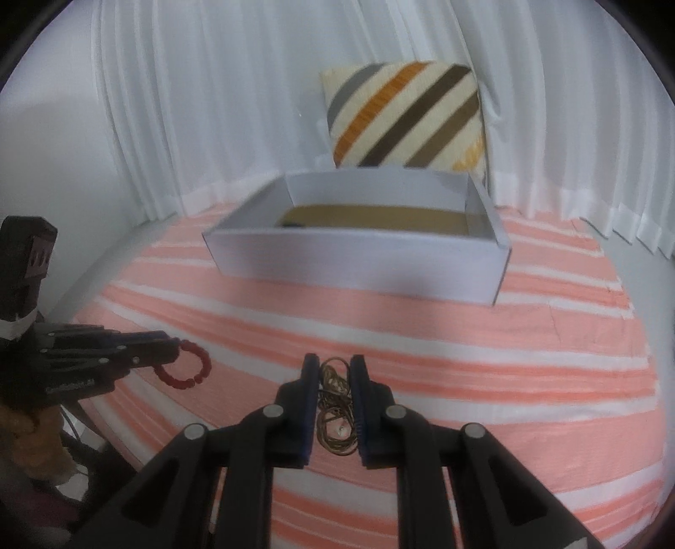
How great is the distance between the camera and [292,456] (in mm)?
64

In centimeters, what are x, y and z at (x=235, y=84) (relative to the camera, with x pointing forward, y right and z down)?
(51.8, -27.4, -58.1)

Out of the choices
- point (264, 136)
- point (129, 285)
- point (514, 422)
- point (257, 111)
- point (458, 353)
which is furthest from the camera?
point (264, 136)

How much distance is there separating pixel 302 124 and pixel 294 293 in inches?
18.75

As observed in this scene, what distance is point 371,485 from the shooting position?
0.187m

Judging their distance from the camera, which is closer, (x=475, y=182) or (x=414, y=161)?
(x=475, y=182)

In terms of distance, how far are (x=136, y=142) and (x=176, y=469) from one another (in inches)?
44.95

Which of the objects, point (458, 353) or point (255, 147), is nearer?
point (458, 353)

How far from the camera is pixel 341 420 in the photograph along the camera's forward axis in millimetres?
116

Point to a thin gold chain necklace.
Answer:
(336, 401)

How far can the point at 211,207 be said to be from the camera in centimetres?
83.5

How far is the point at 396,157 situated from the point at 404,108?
12.3 cm

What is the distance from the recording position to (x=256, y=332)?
356mm

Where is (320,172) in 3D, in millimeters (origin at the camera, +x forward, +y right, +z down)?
(582, -30, -289)

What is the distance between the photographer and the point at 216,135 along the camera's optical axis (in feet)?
2.093

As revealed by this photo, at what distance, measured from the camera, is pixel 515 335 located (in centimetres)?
27.7

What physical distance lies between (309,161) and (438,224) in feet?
1.271

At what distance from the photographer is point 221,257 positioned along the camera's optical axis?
0.441 metres
